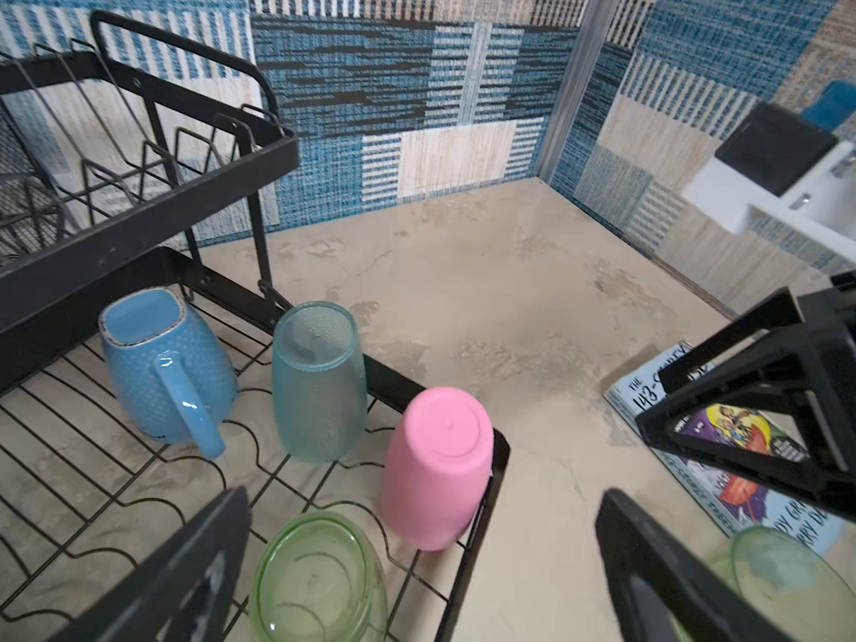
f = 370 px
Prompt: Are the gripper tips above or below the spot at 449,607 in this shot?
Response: above

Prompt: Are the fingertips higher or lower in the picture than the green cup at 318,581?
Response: higher

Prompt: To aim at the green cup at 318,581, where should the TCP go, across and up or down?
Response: left: 0.053 meters, then down: 0.115 meters

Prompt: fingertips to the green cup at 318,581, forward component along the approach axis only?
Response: ~0.045 meters

